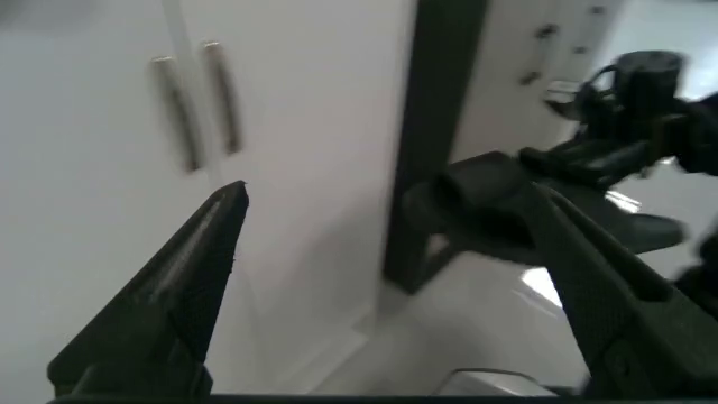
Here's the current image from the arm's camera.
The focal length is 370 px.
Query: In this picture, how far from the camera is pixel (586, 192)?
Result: 34.4 centimetres
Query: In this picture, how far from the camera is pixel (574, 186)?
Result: 35.1 centimetres
